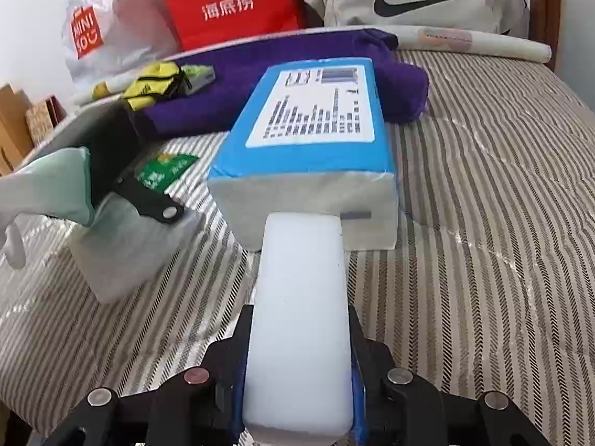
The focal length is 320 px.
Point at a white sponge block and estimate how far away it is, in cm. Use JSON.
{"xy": [299, 392], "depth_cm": 8.0}
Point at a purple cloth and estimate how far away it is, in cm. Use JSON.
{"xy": [214, 108], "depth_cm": 27.9}
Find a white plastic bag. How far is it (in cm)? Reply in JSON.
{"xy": [115, 30], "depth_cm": 42.7}
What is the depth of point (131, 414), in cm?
6.4
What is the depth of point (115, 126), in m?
0.27
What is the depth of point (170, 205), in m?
0.22
